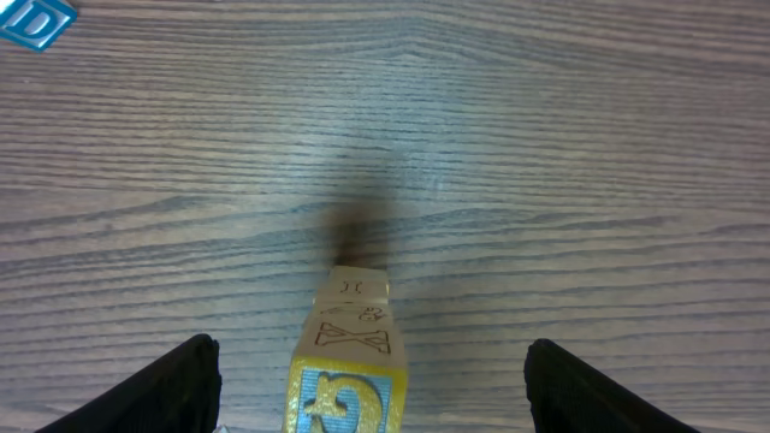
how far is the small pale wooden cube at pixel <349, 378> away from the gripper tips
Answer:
9 mm
